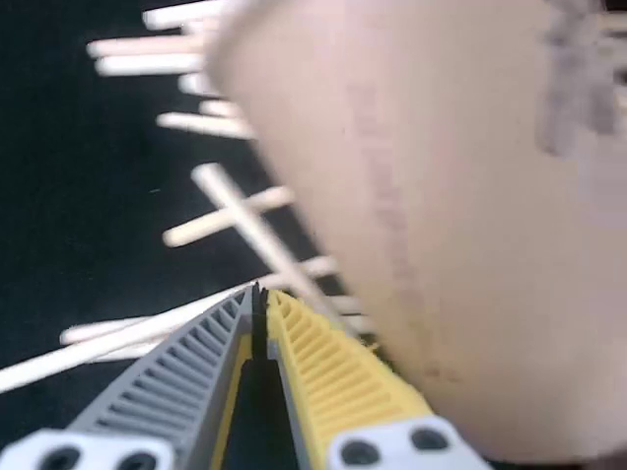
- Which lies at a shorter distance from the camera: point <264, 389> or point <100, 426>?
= point <100, 426>
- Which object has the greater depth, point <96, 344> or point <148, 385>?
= point <96, 344>
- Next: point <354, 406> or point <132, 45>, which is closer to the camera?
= point <354, 406>
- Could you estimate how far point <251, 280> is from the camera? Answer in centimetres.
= 13.6
